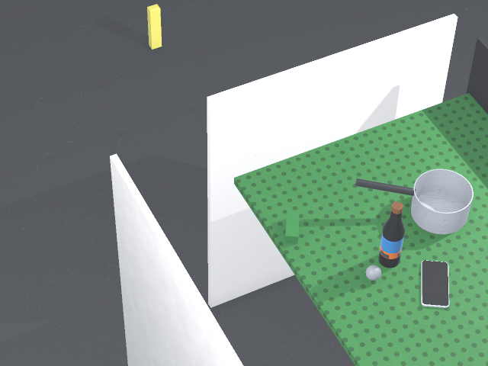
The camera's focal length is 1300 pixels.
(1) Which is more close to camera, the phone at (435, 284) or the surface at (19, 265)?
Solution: phone at (435, 284)
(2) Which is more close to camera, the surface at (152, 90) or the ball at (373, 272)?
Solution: ball at (373, 272)
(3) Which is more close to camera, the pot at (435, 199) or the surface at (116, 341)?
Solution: pot at (435, 199)
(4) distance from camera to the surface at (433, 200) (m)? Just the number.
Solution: 3.81
